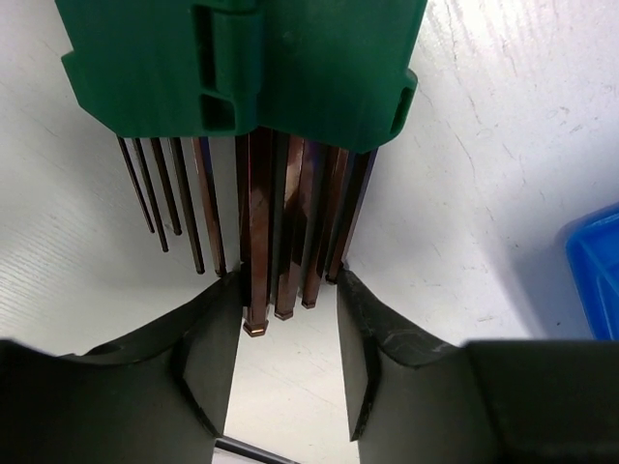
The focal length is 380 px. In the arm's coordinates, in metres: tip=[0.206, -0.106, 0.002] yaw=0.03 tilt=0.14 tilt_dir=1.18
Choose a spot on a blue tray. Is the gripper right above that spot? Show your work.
Blue tray: pixel (592, 246)
Where the gripper would land: (288, 278)
Offset right in the image ≈ 0.103 m
Offset up in the image ≈ 0.025 m
Image right, in the arm's axes = (cos(yaw), sin(yaw)) = (cos(0.03), sin(0.03)) = (1.000, 0.030)
Image up, in the arm's axes = (-sin(yaw), cos(yaw)) = (-0.030, 1.000)
Move = offset right * image right + offset up * image up = 0.103 * (1.000, 0.030) + 0.025 * (-0.030, 1.000) = (0.102, 0.028) m
New position = tip + move = (0.206, -0.106) + (0.102, 0.028) = (0.308, -0.078) m
Distance to move = sqrt(0.102^2 + 0.028^2) = 0.106 m
Lined up (within 0.02 m)? 0.106 >= 0.02, so no
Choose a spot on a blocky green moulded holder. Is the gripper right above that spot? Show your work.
Blocky green moulded holder: pixel (314, 70)
Where the gripper would land: (288, 278)
Offset right in the image ≈ 0.007 m
Offset up in the image ≈ 0.088 m
Image right, in the arm's axes = (cos(yaw), sin(yaw)) = (cos(0.03), sin(0.03)) = (1.000, 0.030)
Image up, in the arm's axes = (-sin(yaw), cos(yaw)) = (-0.030, 1.000)
Move = offset right * image right + offset up * image up = 0.007 * (1.000, 0.030) + 0.088 * (-0.030, 1.000) = (0.004, 0.088) m
New position = tip + move = (0.206, -0.106) + (0.004, 0.088) = (0.210, -0.018) m
Distance to move = sqrt(0.004^2 + 0.088^2) = 0.088 m
Lined up (within 0.02 m)? 0.088 >= 0.02, so no
